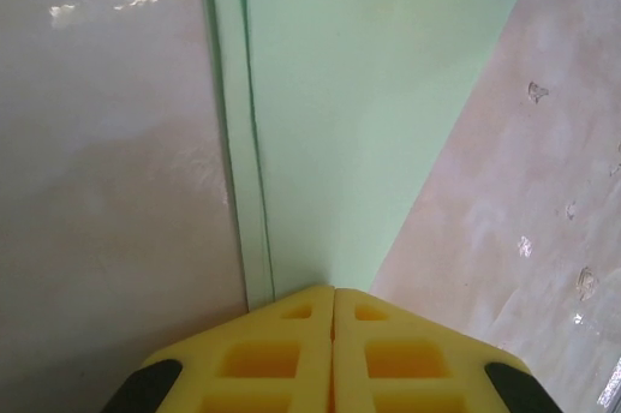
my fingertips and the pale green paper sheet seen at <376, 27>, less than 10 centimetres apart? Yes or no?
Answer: Yes.
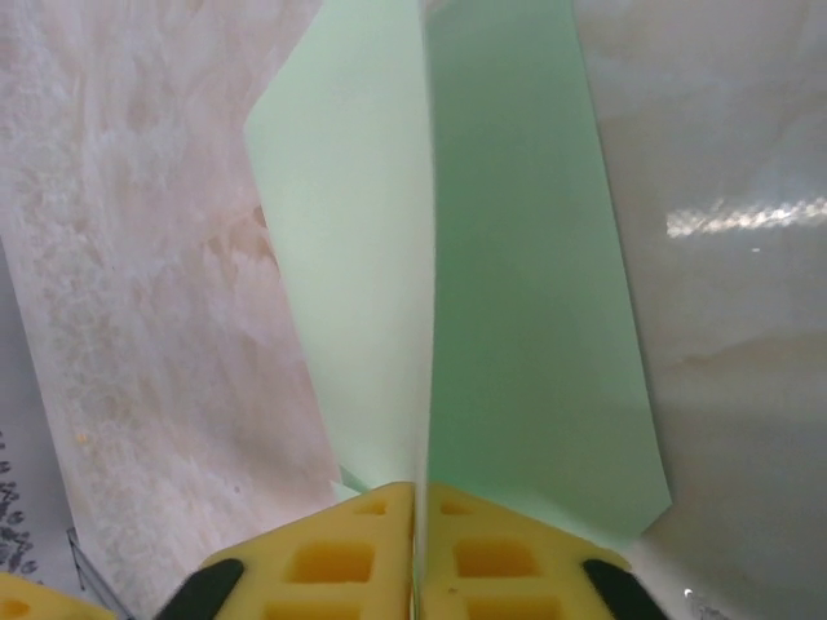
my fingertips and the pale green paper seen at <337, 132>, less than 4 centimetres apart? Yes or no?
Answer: No.
